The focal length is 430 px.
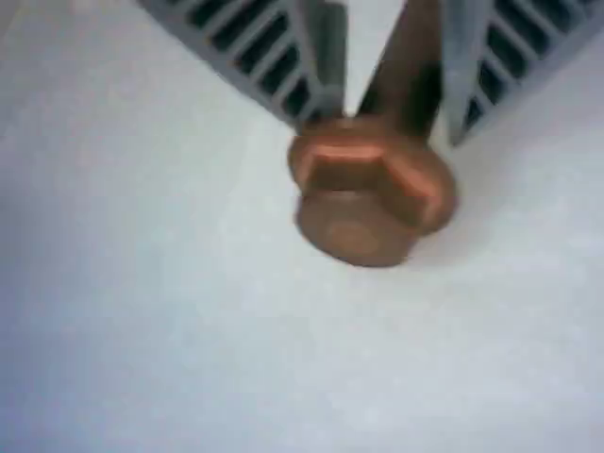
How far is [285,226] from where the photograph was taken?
16.1 cm

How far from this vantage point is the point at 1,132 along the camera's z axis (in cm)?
11.6

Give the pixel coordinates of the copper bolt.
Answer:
(371, 200)

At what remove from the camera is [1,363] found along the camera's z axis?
0.473 feet
